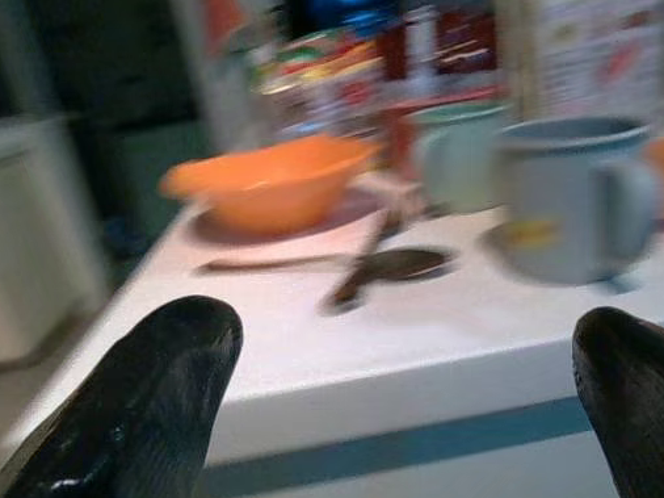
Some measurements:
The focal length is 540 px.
From one end to the other, the mug handle @ (634, 191) is roughly 4.9 centimetres.
